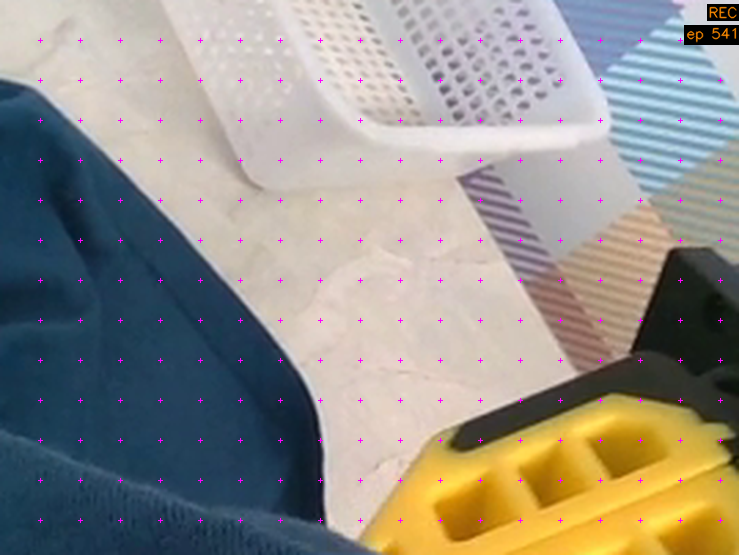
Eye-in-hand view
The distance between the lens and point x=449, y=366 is 0.633 m.
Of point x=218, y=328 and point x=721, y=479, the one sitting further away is point x=218, y=328.
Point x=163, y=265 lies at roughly 0.523 m from the camera.
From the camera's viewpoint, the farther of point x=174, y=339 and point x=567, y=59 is point x=567, y=59.
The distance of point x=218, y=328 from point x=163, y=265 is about 0.040 m.
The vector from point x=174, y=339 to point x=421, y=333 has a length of 0.175 m.
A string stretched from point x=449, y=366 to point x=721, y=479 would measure 0.495 m.
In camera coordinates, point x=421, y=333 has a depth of 0.631 m.
